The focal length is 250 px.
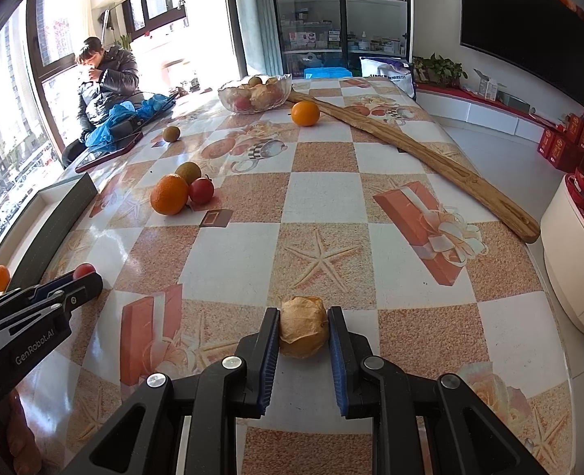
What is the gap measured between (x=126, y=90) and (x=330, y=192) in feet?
5.07

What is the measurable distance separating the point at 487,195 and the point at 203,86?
1421 millimetres

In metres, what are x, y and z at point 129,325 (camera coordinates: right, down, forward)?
(-0.108, 0.056, 0.133)

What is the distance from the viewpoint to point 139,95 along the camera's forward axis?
46.90 inches

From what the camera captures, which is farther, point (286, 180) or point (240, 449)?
point (286, 180)

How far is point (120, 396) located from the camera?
0.327 feet

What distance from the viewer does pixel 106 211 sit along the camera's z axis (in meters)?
0.23

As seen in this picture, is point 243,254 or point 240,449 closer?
point 240,449

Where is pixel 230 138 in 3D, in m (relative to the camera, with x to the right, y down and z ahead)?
(-0.080, -0.129, 0.302)

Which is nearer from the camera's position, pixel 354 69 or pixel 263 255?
pixel 263 255

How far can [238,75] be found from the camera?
128.9 centimetres

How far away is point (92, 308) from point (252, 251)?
137mm

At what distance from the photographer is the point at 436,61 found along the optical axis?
1.37 meters

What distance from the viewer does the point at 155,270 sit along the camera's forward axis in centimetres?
16.3

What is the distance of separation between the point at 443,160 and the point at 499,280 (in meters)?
0.13

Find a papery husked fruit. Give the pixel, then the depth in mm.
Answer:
(303, 331), 95 mm

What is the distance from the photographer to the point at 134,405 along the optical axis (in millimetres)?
47

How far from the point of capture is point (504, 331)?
0.10 m
